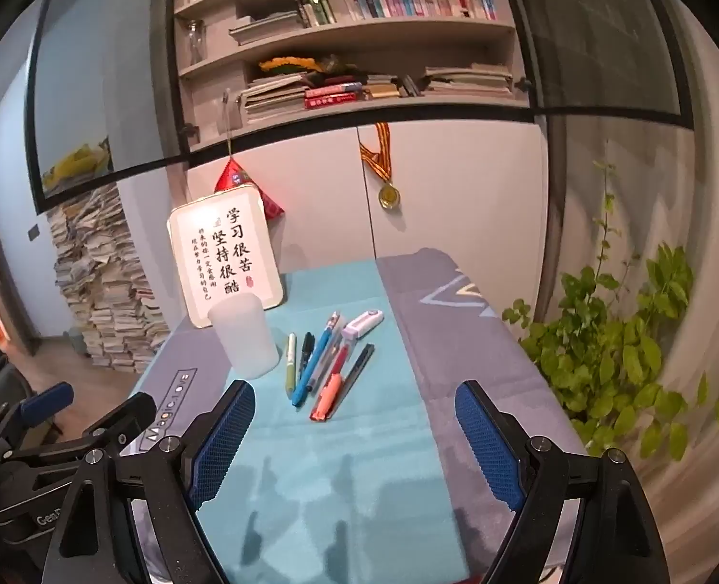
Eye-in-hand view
- pixel [121, 329] distance from lens: 42.8 inches
- pixel [426, 464] depth from viewpoint: 9.3 inches
- camera-to-pixel [506, 293] distance: 34.5 inches
- depth at pixel [560, 311]: 33.7 inches
- pixel [374, 390] depth (from camera): 13.2 inches
